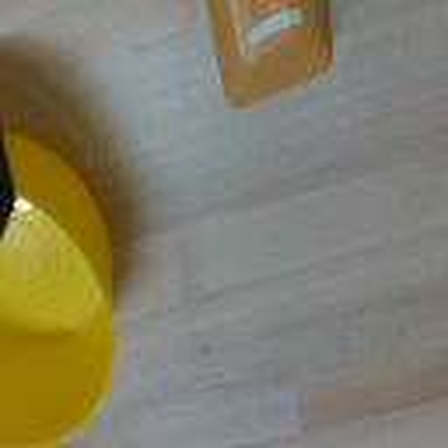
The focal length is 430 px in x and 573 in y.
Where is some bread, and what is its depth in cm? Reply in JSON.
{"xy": [267, 43], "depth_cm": 16.6}
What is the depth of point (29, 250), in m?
0.23
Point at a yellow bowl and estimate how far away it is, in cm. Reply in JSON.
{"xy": [43, 299], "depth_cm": 23.7}
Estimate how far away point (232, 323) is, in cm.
25.5
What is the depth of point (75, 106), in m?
0.20
